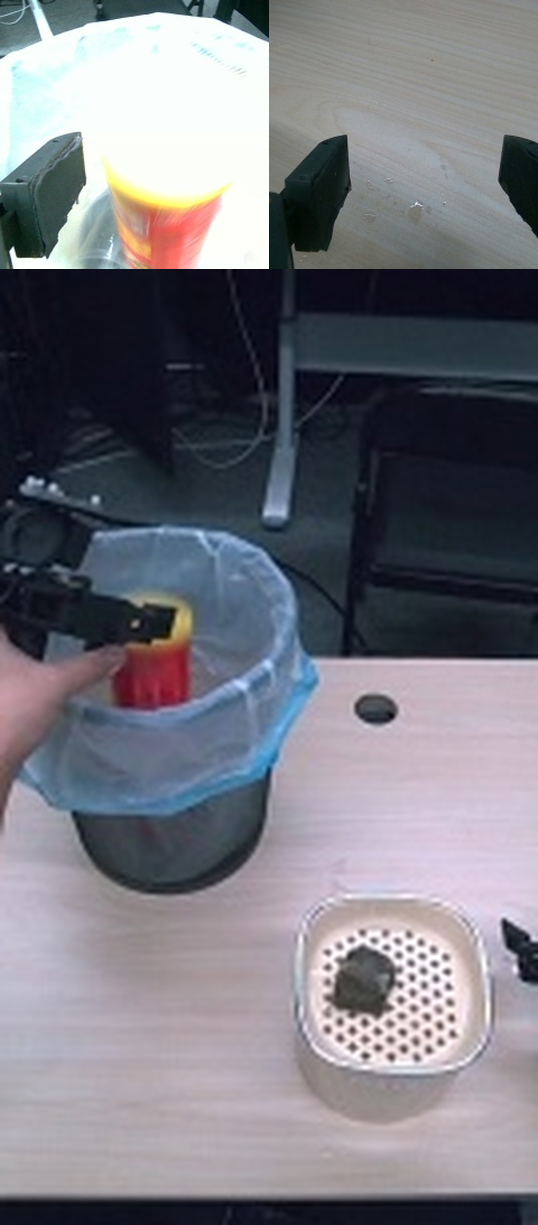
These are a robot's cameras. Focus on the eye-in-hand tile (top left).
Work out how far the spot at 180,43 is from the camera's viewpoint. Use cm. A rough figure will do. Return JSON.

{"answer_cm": 19}

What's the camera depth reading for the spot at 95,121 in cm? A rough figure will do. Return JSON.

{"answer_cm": 22}

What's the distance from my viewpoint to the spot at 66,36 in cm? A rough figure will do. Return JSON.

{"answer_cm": 17}

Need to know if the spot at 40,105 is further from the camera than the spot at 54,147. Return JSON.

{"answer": true}

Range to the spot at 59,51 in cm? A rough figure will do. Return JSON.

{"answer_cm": 17}

